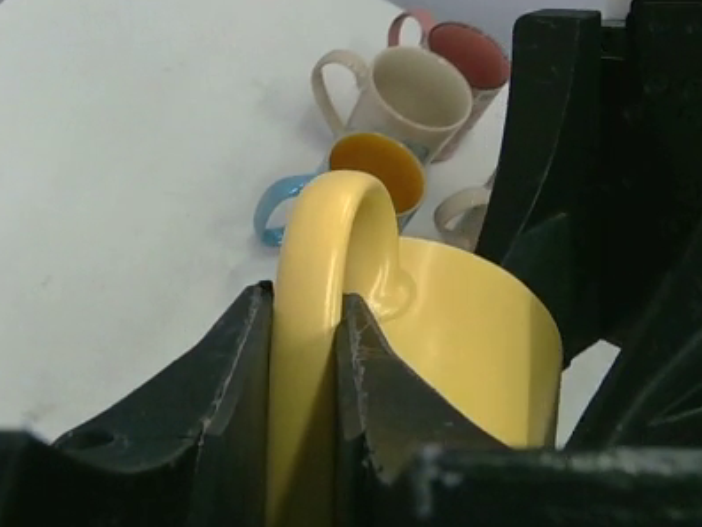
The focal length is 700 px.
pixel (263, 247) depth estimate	61 centimetres.
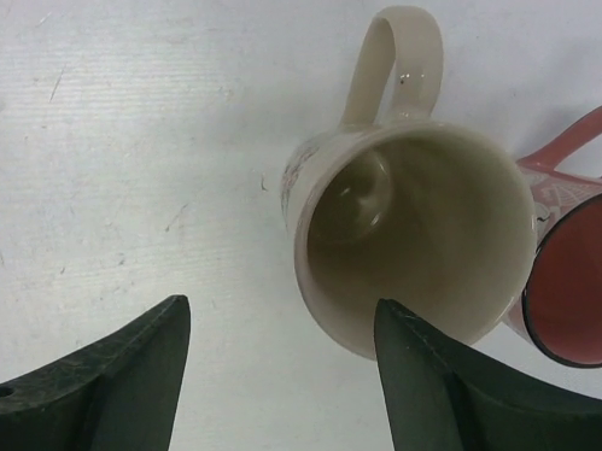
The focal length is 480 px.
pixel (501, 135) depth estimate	31 centimetres.
